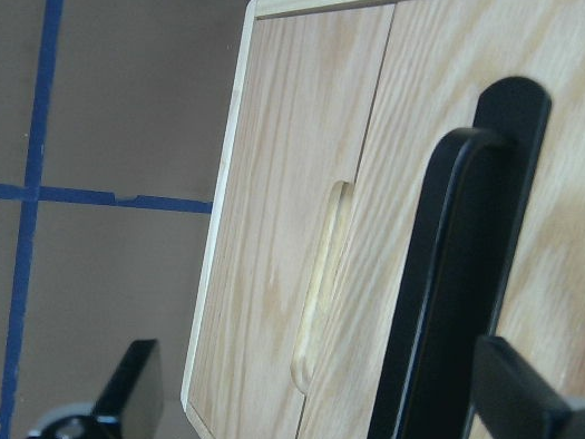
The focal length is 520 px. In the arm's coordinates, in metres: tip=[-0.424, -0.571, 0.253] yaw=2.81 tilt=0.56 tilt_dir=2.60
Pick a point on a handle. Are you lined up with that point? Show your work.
Handle: pixel (481, 165)
Spot straight below the gripper: (110, 189)
Gap right in the picture ≈ 0.073 m
Gap up in the picture ≈ 0.049 m
Picture right, in the arm's axes = (cos(yaw), sin(yaw)) = (cos(2.81), sin(2.81)) = (-0.946, 0.326)
Picture up, in the arm's axes = (-sin(yaw), cos(yaw)) = (-0.326, -0.946)
Move = gap right × picture right + gap up × picture up = 0.073 × (-0.946, 0.326) + 0.049 × (-0.326, -0.946) = (-0.085, -0.023) m
Goal = tip + move = (-0.424, -0.571) + (-0.085, -0.023) = (-0.509, -0.594) m
Length of the move = √((-0.085)² + (-0.023)²) = 0.088 m
Lined up (within 0.02 m)? 0.088 ≥ 0.02, so no
